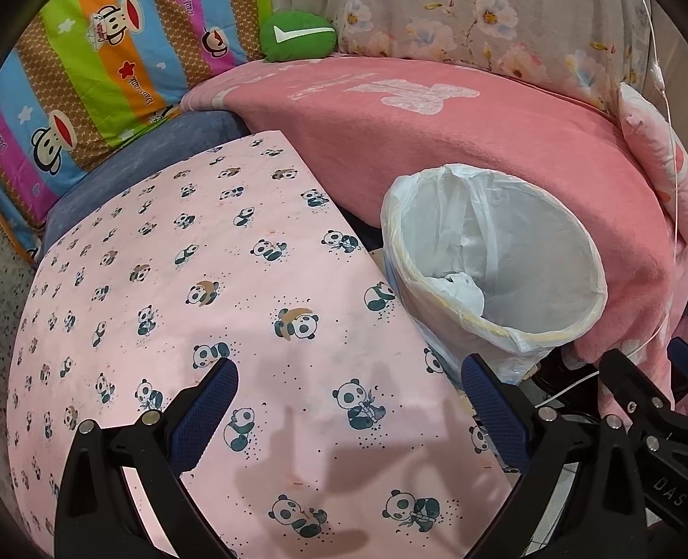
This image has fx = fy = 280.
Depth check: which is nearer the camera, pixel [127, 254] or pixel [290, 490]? pixel [290, 490]
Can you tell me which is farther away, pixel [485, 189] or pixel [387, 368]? pixel [485, 189]
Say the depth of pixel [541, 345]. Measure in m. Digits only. 0.156
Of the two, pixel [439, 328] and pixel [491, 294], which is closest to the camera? pixel [439, 328]
